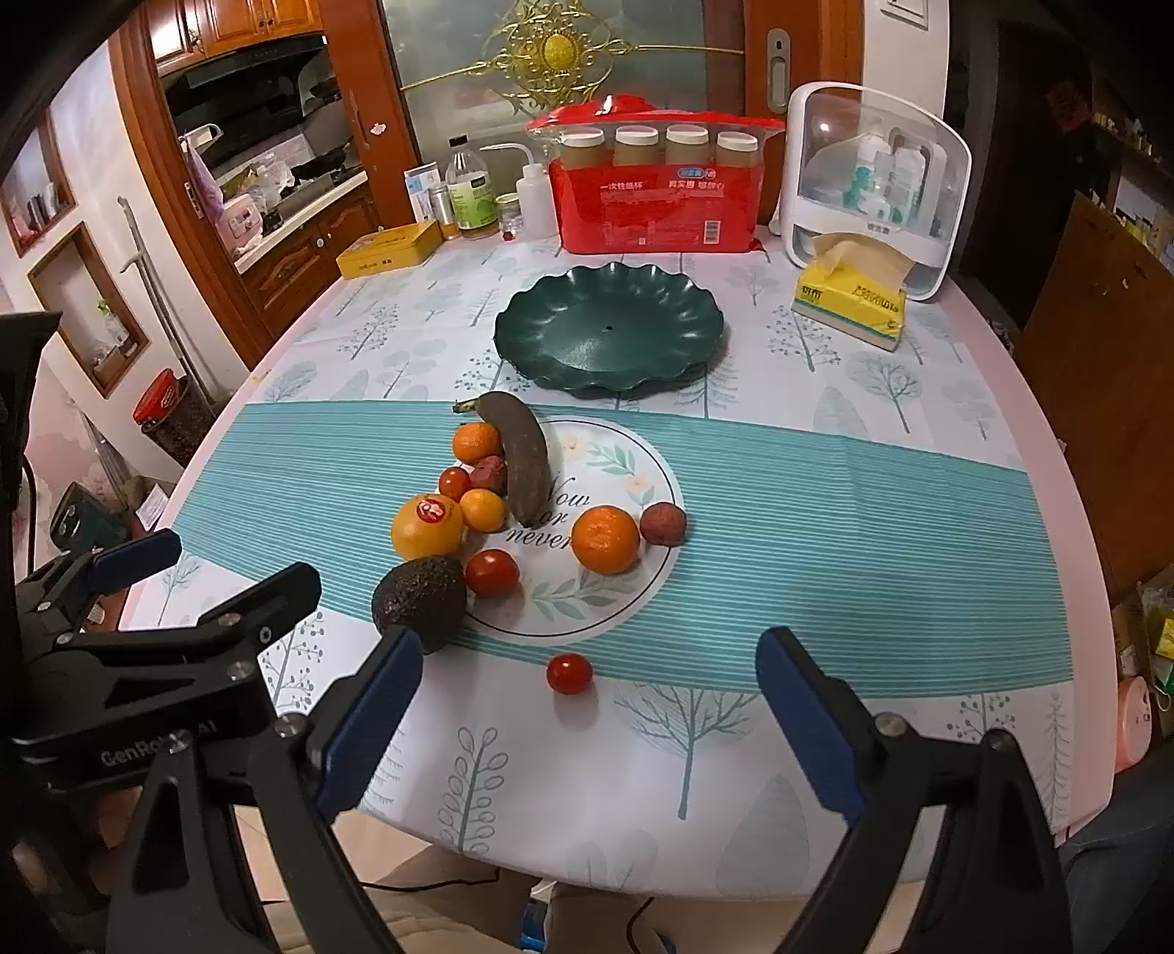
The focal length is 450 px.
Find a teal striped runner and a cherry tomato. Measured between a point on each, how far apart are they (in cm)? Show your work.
Teal striped runner: pixel (910, 568), depth ~ 27.9 cm
Cherry tomato: pixel (491, 571), depth ~ 29.1 cm
Gap in the image plane ~ 31.3 cm
Depth gap = 29.1 - 27.9 = 1.2 cm
Straight-line distance = sqrt(gap in the image plane**2 + depth gap**2) = sqrt(31.3**2 + 1.2**2) = 31.3 cm
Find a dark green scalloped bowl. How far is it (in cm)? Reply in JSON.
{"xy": [613, 326], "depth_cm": 45.5}
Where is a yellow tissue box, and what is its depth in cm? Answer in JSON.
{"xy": [401, 246], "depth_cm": 61.0}
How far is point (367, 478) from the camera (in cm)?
38.1
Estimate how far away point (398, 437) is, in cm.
40.6
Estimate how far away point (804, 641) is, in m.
0.264
